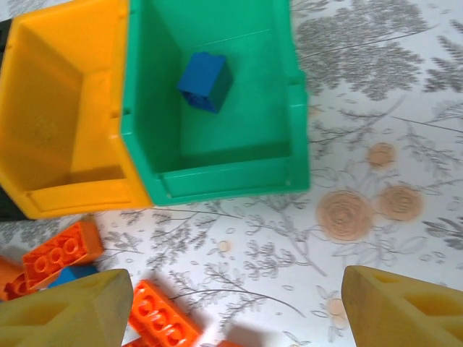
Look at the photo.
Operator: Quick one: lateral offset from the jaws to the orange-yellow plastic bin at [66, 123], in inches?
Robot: Just about 6.7 inches to the left.
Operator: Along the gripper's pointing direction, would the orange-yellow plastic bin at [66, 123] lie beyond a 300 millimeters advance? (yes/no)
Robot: no
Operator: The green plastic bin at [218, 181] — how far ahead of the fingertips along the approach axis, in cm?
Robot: 11.3 centimeters forward.
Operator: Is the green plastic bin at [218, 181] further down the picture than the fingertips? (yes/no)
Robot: No.
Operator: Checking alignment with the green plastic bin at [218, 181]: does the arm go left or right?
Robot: left
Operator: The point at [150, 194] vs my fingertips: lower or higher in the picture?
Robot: The point at [150, 194] is higher in the picture.
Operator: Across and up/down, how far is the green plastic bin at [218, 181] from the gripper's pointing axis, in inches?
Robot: You'd move 0.5 inches to the left and 0.8 inches down.
